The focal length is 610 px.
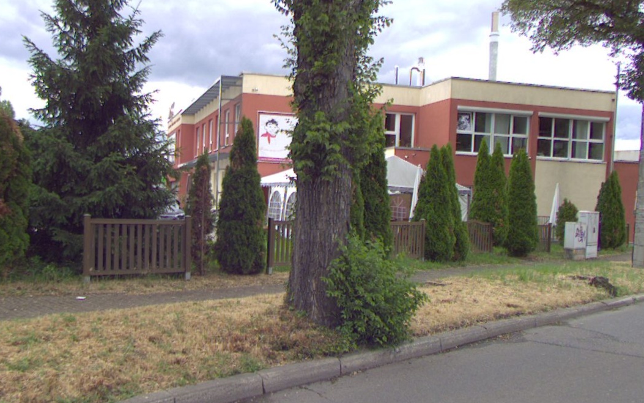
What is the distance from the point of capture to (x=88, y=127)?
11.6 m

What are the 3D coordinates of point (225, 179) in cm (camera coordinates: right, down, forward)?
(-189, -42, 1178)

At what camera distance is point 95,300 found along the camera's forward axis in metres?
8.29

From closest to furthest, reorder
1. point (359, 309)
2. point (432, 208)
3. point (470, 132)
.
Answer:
point (359, 309) < point (432, 208) < point (470, 132)

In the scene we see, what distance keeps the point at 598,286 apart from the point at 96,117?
33.4ft

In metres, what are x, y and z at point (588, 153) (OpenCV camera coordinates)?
(12.15, -2.11, 30.88)

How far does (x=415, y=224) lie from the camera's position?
17160 mm

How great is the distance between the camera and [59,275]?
959 cm

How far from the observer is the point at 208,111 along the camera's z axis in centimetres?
3447

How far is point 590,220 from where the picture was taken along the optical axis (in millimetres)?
22779

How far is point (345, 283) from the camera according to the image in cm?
663

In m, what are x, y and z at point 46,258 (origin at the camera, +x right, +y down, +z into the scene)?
(-5.14, 1.01, 10.67)

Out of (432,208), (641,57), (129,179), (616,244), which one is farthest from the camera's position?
(616,244)

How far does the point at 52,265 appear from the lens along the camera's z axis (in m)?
10.2

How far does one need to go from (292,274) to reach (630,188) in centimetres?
2840

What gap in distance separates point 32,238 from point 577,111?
25.9 metres

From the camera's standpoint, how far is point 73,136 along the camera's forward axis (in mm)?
11195

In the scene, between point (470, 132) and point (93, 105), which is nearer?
point (93, 105)

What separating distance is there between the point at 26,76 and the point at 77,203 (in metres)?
2.78

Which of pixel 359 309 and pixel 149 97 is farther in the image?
pixel 149 97

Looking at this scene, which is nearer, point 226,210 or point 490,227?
point 226,210

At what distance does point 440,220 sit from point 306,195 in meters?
10.4

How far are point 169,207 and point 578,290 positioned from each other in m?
7.84
